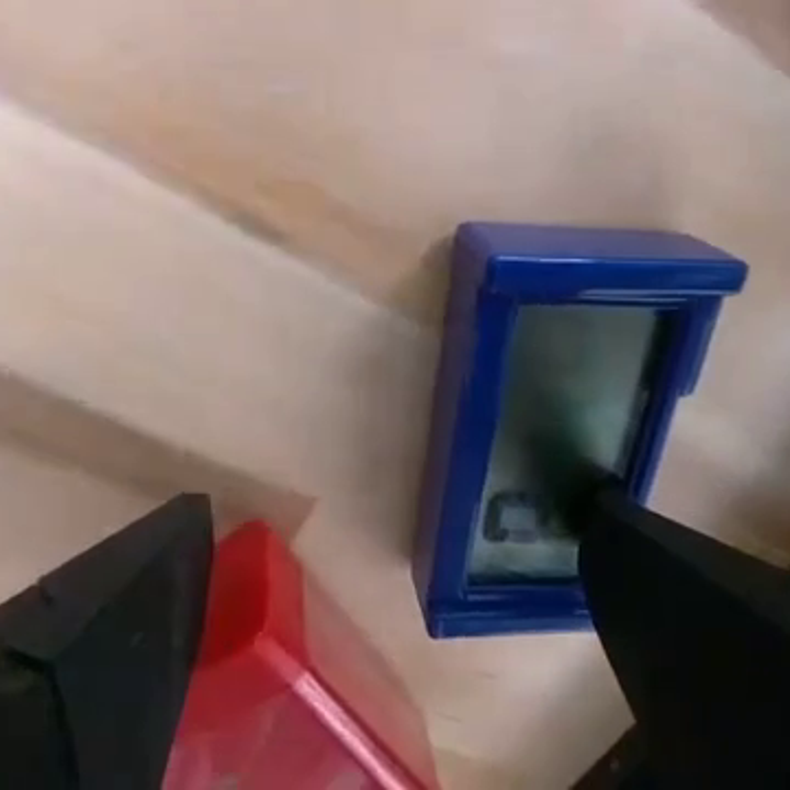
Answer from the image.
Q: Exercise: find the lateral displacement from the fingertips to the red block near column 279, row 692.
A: 1.9 centimeters to the left, approximately.
